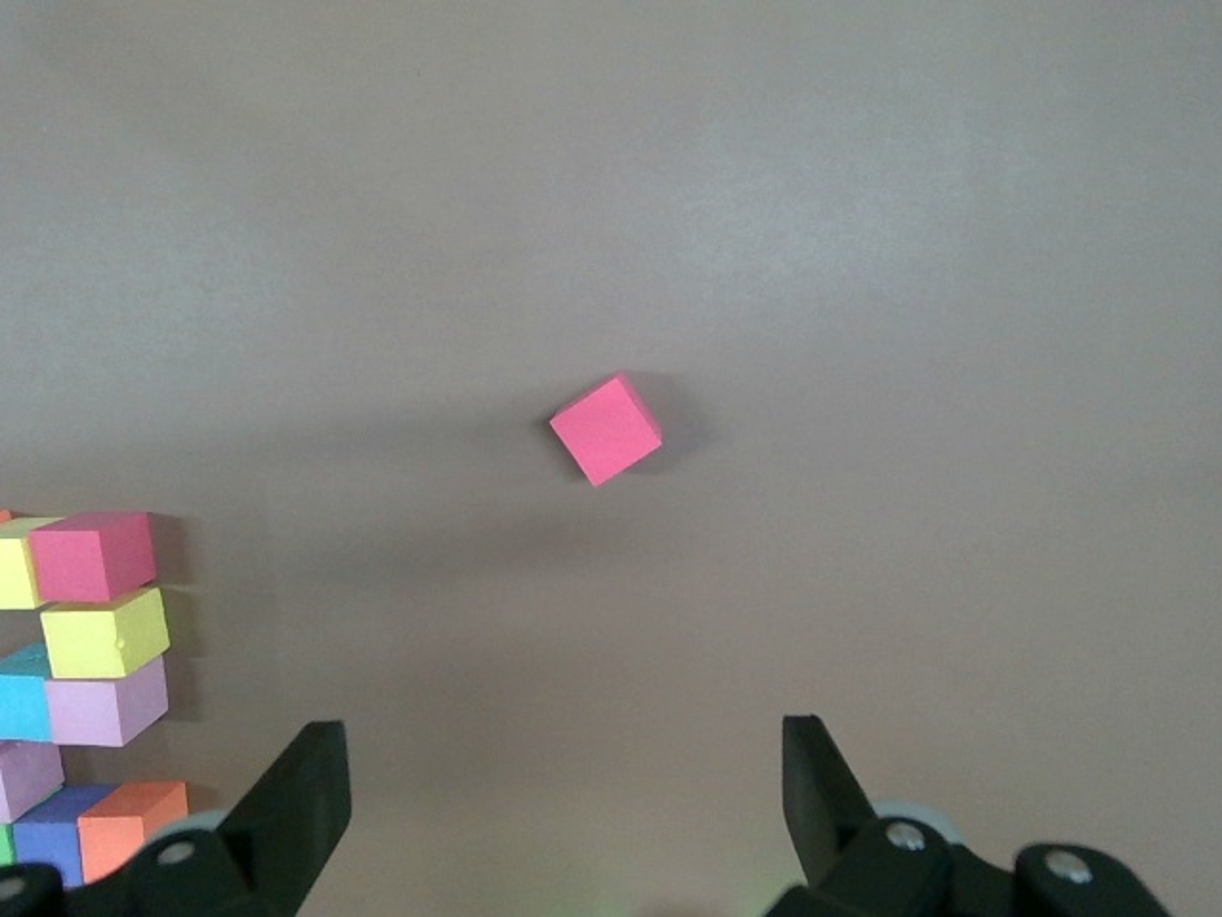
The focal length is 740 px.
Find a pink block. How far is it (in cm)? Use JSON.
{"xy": [608, 428], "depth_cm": 54.1}
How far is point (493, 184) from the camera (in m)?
0.568
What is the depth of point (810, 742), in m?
0.134
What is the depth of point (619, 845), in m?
0.680
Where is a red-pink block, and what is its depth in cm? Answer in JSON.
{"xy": [90, 554], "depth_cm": 58.7}
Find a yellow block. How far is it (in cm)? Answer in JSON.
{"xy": [96, 640], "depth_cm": 60.2}
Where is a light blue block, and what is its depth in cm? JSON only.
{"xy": [23, 669], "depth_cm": 62.7}
